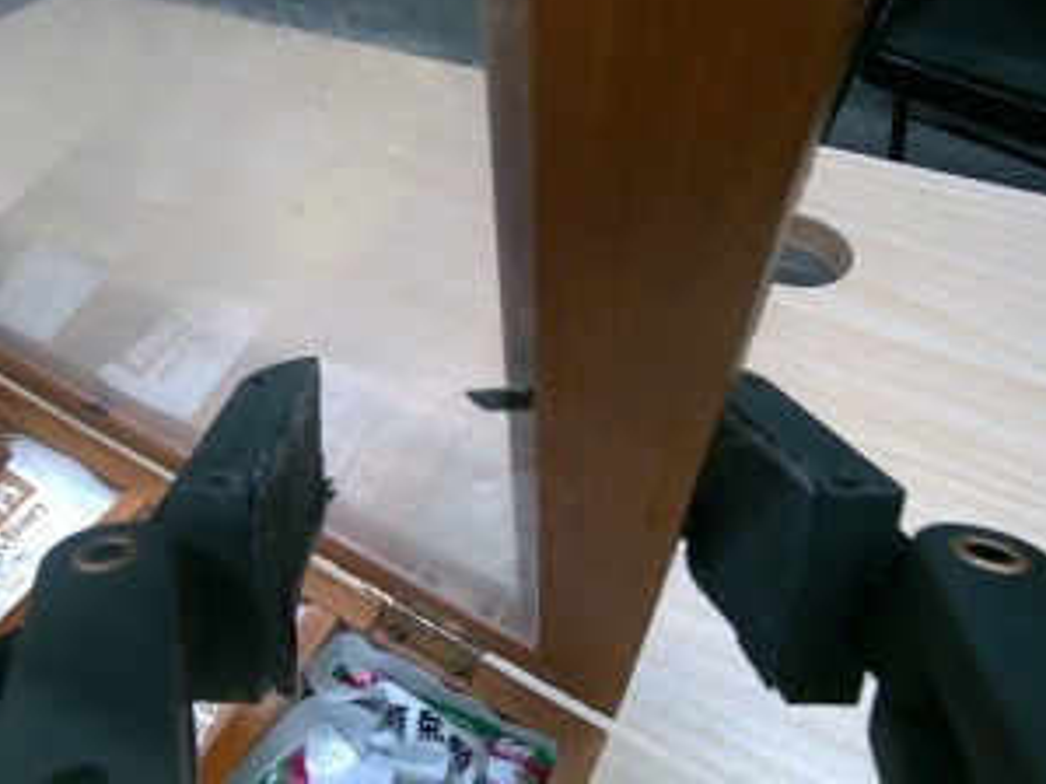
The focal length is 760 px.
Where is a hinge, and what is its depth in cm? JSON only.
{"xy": [407, 624], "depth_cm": 17.4}
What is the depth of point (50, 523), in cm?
21.6
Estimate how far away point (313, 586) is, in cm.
18.1
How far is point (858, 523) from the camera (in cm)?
6.9
